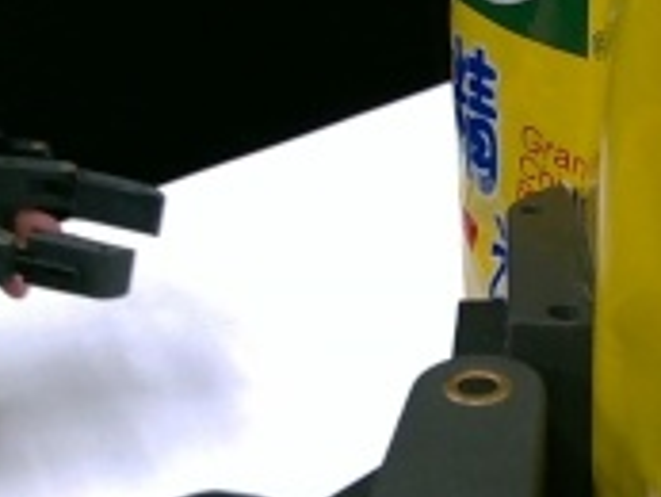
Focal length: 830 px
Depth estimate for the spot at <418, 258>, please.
52.5 cm
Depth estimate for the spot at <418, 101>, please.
76.0 cm
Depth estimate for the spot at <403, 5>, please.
139.3 cm
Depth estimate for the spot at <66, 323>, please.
53.8 cm
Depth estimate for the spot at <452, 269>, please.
50.5 cm
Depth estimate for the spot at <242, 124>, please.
133.9 cm
